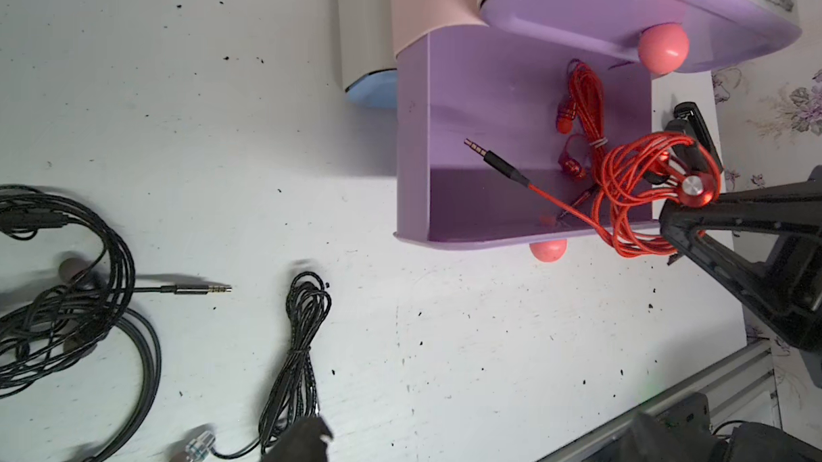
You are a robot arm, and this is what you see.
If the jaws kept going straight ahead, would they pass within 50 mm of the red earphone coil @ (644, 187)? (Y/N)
N
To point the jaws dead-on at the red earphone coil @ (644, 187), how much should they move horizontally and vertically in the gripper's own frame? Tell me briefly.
Shift 89 mm right and 25 mm down.
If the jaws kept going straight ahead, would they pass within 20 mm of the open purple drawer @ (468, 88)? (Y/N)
Y
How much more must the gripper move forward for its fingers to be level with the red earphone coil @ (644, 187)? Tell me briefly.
About 151 mm along the axis.
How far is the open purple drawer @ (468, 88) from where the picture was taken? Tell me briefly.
Depth: 281 mm.
